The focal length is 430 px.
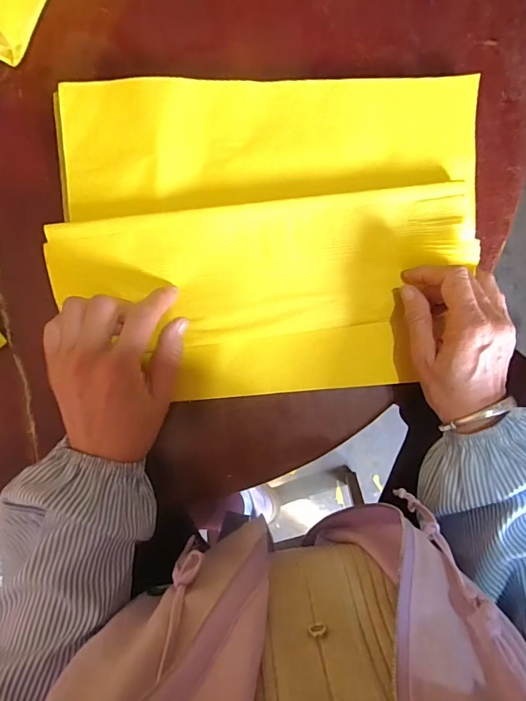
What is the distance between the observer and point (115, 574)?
12.46 inches

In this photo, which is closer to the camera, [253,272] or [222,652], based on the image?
[222,652]

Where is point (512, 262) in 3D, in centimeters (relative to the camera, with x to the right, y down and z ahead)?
(58.1, -20.4, 99.1)

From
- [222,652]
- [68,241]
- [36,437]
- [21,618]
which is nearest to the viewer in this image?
[222,652]

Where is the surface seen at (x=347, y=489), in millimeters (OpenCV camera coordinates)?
(183, 300, 911)

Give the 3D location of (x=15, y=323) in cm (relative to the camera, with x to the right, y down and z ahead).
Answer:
(-21.5, -2.3, 38.0)

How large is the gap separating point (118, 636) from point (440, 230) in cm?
39.3

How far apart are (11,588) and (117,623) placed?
3.22 inches

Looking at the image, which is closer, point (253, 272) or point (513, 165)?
point (253, 272)

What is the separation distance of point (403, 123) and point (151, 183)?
0.744ft

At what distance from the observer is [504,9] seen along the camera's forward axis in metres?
0.399

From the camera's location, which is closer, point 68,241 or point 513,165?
point 68,241

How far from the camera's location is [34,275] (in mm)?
390

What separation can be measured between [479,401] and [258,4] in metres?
0.390

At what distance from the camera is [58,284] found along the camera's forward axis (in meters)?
0.358

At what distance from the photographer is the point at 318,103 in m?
0.372

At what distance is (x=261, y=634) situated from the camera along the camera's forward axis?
0.770ft

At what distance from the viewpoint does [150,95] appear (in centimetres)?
35.9

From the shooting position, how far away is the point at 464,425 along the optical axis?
0.338 m

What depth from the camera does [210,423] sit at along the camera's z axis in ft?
1.304

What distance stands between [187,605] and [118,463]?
110mm

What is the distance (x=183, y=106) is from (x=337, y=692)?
41.2 cm

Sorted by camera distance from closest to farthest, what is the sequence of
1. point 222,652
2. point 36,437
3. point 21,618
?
point 222,652 < point 21,618 < point 36,437
